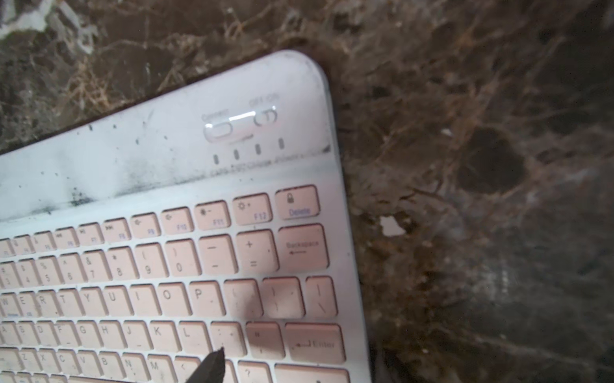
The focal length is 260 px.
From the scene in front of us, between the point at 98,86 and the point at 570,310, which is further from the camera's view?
the point at 98,86

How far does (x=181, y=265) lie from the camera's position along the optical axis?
101mm

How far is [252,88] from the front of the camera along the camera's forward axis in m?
0.09

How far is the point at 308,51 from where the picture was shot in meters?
0.08

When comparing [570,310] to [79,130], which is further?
[79,130]

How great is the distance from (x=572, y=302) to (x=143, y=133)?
0.476 feet

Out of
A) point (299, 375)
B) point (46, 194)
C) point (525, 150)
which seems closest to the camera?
point (525, 150)

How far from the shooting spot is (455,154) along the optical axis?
76mm

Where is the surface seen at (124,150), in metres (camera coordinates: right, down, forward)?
(-0.072, -0.015, 0.102)

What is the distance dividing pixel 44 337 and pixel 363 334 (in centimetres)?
17.4

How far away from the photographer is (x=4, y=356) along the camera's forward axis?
151 millimetres

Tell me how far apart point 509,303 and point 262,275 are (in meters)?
0.08

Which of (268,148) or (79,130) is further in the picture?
(79,130)

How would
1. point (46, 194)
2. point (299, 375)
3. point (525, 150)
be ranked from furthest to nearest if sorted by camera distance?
point (46, 194) → point (299, 375) → point (525, 150)

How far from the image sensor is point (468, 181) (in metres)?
0.08

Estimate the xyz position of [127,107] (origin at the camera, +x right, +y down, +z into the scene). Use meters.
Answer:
(-0.070, -0.030, 0.103)

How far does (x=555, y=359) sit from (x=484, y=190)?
0.169 ft

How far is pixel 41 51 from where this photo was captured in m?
0.11

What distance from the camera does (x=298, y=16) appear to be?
8.1 centimetres

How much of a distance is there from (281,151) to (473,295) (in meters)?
0.07

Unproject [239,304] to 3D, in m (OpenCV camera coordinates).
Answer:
(-0.026, 0.040, 0.096)

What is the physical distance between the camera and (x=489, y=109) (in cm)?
7.2

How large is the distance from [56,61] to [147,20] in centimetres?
5.0
